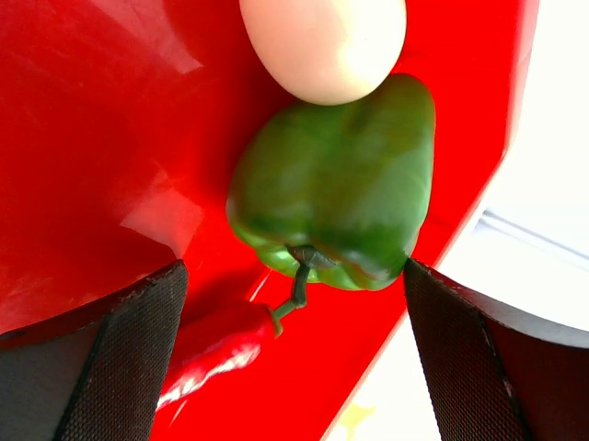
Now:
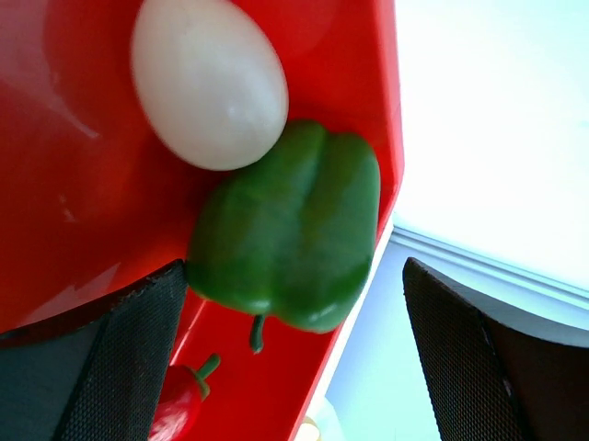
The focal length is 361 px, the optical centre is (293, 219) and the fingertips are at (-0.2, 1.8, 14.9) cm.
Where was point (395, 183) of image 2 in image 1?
[505, 146]
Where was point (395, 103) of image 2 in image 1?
[526, 49]
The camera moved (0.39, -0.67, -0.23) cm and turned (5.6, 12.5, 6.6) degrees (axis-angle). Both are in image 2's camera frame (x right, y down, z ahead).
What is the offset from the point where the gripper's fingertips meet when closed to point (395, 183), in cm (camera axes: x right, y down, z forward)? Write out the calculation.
Same point in image 1: (505, 146)
Lens distortion: small
Without the rotation = (505, 146) rotated by (-5.6, -12.5, -6.6) degrees = (401, 170)
Shift in y = 170 - 183 = -13 px
Pixels from centre = 170 - 219 = -49 px
Depth = (focal length * move down - pixels from centre * move ahead) / shift = (361 * (-0.67) - (-49) * (-0.23)) / (-13) = (-241.87 - 11.27) / (-13) = -253.14 / (-13) = 19.5 cm
Right of the camera = (x - centre x) * depth / focal length = (395 - 293) * 19.5 / 361 = 5.5 cm
Down from the camera = (y - centre y) * depth / focal length = (183 - 219) * 19.5 / 361 = -1.9 cm
Offset = (right, down, depth) - fingertips = (5.5, -1.9, 19.5) - (-0.2, 1.8, 14.9) = (5.7, -3.7, 4.6) cm
If I closed now, would that point be between the fingertips? no
